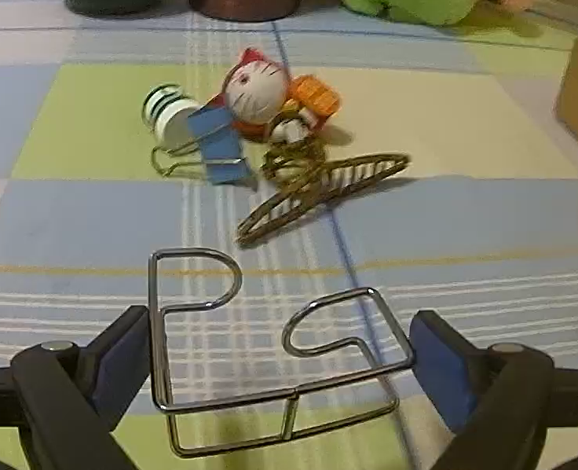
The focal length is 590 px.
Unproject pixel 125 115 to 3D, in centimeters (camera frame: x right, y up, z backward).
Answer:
(-10.5, 7.5, -36.2)

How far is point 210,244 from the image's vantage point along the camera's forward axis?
28.2 centimetres

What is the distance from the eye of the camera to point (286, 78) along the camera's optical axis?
1.127ft

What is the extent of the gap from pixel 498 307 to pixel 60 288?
0.200 m

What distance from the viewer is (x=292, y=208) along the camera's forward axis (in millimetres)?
304

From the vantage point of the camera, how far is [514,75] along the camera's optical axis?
0.464m

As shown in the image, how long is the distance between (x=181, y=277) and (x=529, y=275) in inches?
6.71

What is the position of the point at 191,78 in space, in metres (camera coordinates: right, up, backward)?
(-0.071, 0.112, -0.410)

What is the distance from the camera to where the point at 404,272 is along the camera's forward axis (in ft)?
0.913

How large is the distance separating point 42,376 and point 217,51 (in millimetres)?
398

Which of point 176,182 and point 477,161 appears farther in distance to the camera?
point 477,161

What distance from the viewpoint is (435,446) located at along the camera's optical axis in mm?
206

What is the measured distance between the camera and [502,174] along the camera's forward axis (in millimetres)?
348

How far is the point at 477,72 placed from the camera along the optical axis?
458mm

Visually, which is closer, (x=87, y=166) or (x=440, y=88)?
(x=87, y=166)

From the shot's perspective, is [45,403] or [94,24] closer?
[45,403]

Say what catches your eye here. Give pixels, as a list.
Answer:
- bent wire rack (278, 354)

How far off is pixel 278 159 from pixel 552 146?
0.200 meters
